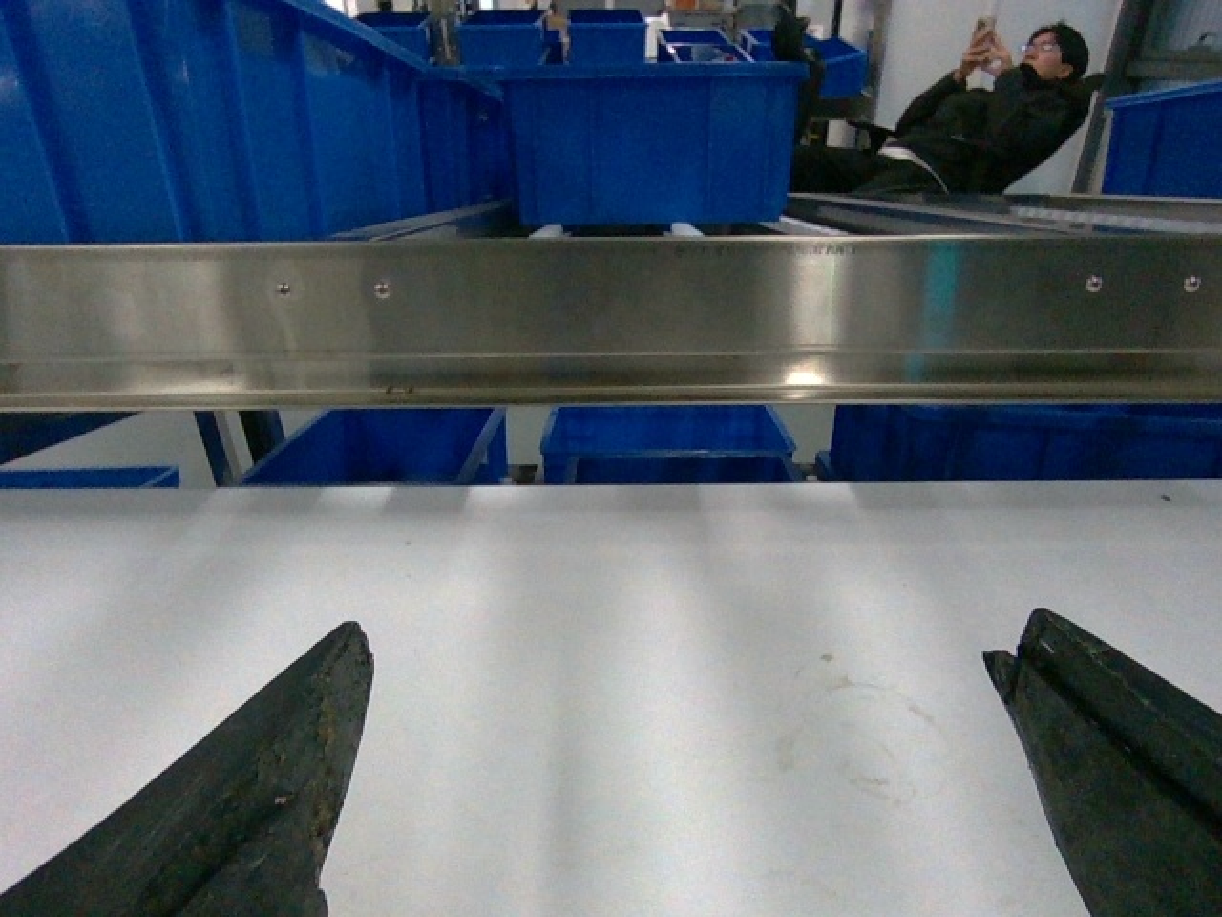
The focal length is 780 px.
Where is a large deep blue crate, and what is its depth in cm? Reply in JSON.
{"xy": [434, 459], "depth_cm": 153.4}
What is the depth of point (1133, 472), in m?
0.827
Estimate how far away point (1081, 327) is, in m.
0.458
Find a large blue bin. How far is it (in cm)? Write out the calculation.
Pixel: (1165, 148)
Opposite edges: (1161, 92), (1161, 195)
Size in the image = 195 - 92 = 103 px
Actual size ≈ 14.2 cm
Depth = focal length × actual size / size in the image = 780 × 14.2 / 103 = 107.5 cm
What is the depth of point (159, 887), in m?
0.061
